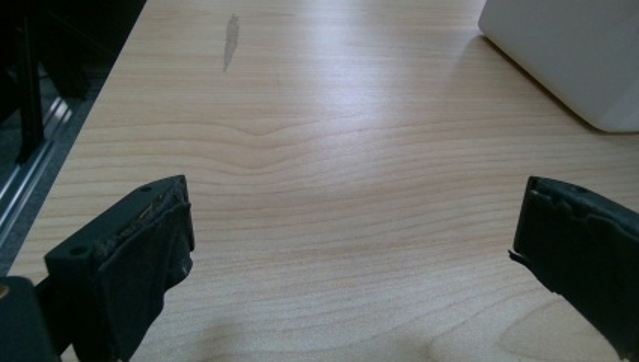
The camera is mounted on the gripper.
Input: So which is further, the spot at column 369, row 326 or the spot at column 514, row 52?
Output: The spot at column 514, row 52.
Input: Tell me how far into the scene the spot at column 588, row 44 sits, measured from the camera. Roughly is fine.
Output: Around 202 millimetres.
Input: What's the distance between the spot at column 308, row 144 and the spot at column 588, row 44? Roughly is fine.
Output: Around 187 millimetres.
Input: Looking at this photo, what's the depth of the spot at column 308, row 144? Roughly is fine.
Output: Around 177 millimetres.
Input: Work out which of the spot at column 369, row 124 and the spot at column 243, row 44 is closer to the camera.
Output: The spot at column 369, row 124.
